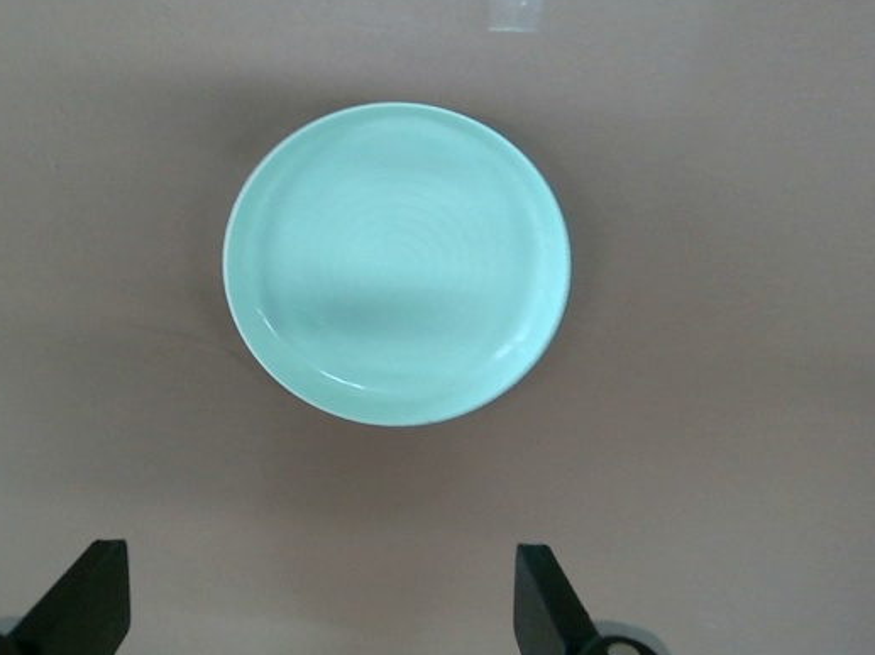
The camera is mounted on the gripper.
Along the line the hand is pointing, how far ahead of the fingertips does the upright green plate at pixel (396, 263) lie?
8.1 in
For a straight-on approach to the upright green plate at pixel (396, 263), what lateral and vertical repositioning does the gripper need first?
right 1.1 in / up 2.8 in
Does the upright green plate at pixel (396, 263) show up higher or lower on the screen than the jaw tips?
higher
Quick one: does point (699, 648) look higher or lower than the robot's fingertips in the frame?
lower
